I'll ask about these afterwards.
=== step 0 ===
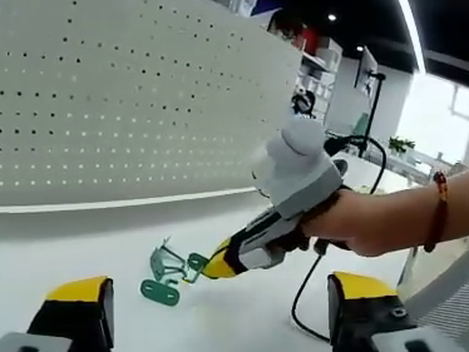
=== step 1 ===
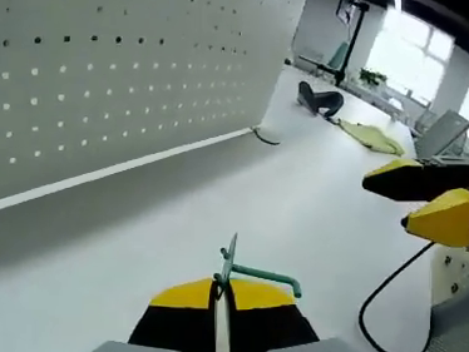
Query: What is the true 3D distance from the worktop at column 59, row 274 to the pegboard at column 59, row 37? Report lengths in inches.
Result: 7.4
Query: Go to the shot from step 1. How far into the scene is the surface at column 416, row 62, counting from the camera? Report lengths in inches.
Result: 164.2
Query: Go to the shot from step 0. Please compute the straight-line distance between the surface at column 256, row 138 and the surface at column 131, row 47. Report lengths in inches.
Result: 14.1
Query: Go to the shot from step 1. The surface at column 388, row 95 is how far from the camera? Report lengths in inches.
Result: 134.5
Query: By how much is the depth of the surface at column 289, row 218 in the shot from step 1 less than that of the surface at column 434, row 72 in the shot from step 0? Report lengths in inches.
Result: 150.0
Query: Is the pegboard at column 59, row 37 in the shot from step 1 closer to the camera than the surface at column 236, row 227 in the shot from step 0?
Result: Yes.
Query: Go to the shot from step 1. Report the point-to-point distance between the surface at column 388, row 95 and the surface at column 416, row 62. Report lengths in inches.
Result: 77.1
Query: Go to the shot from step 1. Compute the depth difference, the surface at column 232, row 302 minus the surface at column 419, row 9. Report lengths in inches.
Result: -137.6
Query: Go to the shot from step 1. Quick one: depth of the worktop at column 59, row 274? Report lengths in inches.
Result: 6.5
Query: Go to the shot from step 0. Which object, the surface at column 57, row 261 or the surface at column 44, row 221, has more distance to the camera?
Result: surface at column 44, row 221
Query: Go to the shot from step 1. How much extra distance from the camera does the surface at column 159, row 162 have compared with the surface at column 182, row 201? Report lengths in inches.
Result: 1.8
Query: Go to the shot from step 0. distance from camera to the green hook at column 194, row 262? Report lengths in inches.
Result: 11.8
